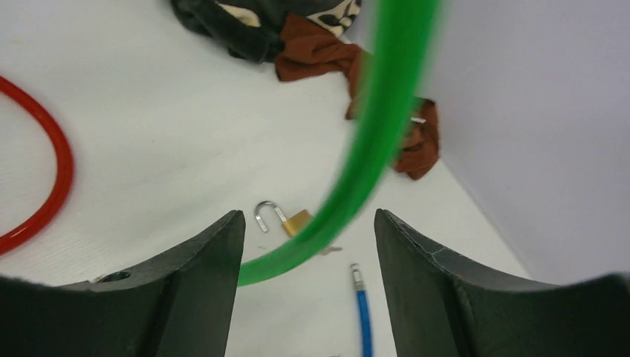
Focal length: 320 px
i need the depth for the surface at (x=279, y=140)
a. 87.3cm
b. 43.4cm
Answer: b. 43.4cm
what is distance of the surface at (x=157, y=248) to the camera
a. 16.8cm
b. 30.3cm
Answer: b. 30.3cm
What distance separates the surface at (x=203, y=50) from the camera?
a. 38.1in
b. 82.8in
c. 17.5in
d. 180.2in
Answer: c. 17.5in
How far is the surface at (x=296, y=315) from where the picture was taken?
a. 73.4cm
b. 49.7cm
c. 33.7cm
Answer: c. 33.7cm
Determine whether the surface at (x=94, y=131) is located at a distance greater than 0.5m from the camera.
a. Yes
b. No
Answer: b. No
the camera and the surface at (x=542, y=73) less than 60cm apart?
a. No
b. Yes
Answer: b. Yes
